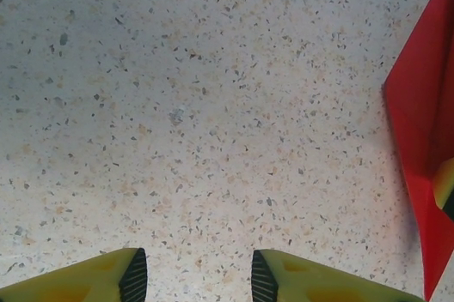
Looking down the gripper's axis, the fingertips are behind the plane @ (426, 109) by 146 mm.
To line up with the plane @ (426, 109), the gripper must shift right.
